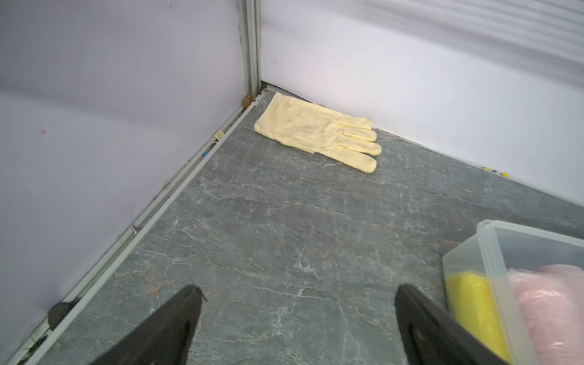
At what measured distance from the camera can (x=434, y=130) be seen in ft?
1.412

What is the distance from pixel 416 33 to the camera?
0.346 meters

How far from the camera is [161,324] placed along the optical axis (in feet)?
0.230

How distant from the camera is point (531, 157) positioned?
0.394m

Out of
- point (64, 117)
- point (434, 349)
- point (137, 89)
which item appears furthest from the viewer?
point (137, 89)

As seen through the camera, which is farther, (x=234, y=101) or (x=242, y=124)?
(x=234, y=101)

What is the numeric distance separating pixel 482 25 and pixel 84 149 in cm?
56.2

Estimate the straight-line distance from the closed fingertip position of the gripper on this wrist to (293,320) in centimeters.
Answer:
18.4

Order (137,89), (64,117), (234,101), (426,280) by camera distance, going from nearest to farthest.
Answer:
(64,117)
(137,89)
(426,280)
(234,101)

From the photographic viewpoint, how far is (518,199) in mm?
391

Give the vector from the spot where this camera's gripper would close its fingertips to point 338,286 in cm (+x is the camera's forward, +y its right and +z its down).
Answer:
(17.5, 6.0, 8.1)

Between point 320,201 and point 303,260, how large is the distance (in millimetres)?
96

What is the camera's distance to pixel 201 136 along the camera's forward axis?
0.396 metres

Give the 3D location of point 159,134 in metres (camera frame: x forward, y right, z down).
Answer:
(0.313, -0.205, -0.065)

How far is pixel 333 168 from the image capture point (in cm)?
38.3

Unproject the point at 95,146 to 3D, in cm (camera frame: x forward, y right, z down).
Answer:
(23.8, -23.1, -3.7)

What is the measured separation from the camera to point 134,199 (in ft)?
1.000

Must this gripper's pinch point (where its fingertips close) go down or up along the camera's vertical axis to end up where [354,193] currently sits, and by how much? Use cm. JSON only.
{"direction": "up", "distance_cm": 2.9}

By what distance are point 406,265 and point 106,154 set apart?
423 millimetres

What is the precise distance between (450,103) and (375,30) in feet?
0.632

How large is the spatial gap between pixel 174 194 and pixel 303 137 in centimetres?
24.5

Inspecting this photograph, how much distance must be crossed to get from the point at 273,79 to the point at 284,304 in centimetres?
44.4

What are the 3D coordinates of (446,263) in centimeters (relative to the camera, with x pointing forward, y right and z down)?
(28.9, 21.6, 11.0)

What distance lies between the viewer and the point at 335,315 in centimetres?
25.2

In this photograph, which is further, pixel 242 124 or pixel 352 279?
pixel 242 124

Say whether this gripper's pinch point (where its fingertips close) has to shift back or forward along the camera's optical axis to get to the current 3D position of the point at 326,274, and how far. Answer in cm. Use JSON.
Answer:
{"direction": "forward", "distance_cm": 18.2}

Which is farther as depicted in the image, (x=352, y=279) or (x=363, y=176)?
(x=363, y=176)
